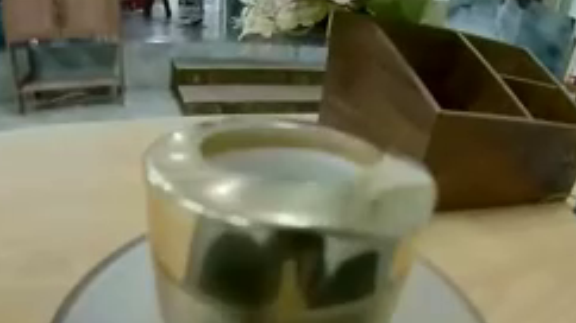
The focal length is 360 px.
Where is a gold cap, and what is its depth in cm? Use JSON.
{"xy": [243, 276], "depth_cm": 7.0}
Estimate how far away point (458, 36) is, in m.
0.26
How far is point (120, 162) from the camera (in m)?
0.26
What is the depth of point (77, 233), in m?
0.19
